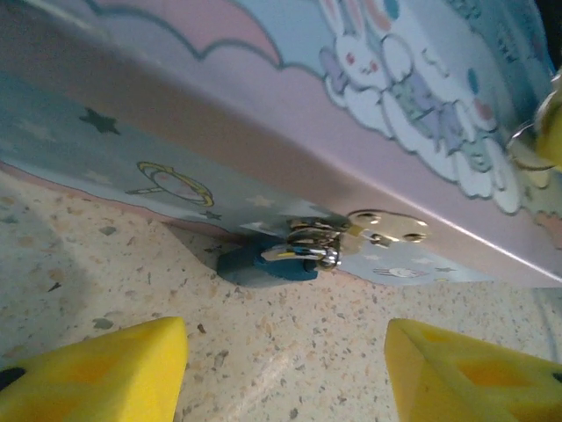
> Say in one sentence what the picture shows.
A gripper with yellow fingers is in front of a pastel cartoon box that has a padlock on its latch.
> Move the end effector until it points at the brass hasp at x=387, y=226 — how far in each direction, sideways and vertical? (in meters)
right 0.023 m, up 0.035 m
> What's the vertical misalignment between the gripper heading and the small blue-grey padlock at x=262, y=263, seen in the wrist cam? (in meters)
up 0.015 m
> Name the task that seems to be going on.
The gripper seems to be working on the padlock on the box.
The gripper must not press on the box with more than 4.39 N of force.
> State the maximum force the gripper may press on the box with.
4.39 N
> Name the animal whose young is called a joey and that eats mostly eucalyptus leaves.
Koala
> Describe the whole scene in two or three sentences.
A pastel box decorated with cartoon rabbits and stars sits on a pale speckled surface, with a blue-grey padlock hanging from its metal latch. Two yellow gripper fingers reach in from the bottom corners. Part of a yellow object with a metal ring shows at the right edge.
